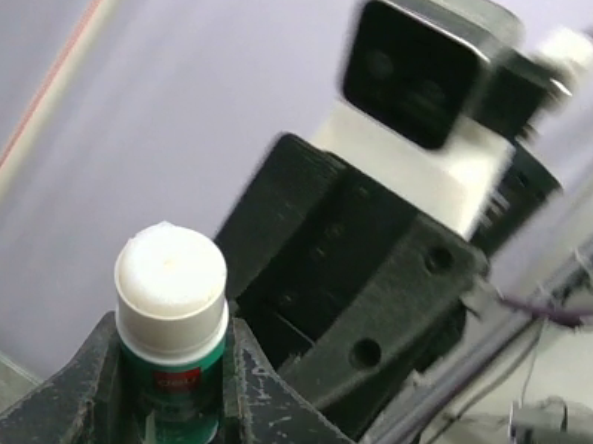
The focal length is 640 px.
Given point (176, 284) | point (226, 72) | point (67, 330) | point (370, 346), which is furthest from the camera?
point (67, 330)

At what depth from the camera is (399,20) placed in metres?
0.189

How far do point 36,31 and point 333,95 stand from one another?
358 millimetres

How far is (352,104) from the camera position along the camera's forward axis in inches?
8.55

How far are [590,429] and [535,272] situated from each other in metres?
0.255

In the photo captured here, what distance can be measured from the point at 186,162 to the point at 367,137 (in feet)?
1.971

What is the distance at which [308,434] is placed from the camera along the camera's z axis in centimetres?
8.0

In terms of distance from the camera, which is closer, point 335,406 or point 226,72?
point 335,406

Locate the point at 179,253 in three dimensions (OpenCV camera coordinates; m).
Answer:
(-0.019, 0.005, 0.100)

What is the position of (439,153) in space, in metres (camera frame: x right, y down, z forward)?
(0.044, -0.021, 0.210)

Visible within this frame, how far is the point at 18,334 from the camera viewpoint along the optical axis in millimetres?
842

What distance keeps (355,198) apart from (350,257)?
0.018m

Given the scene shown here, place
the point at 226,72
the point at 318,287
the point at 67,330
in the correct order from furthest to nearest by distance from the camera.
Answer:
the point at 67,330 > the point at 226,72 > the point at 318,287

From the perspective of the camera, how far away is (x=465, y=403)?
2.863ft

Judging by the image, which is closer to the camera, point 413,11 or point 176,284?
point 176,284

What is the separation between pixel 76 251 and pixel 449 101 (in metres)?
0.704

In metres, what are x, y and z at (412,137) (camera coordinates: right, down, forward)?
(0.036, -0.026, 0.211)

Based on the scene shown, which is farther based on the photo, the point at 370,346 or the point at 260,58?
the point at 260,58

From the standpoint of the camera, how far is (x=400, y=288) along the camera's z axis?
0.591 ft

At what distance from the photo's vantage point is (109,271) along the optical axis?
825 mm

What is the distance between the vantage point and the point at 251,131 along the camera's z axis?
0.793 meters

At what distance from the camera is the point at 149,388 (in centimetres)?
9.5

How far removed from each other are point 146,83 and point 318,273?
2.013ft
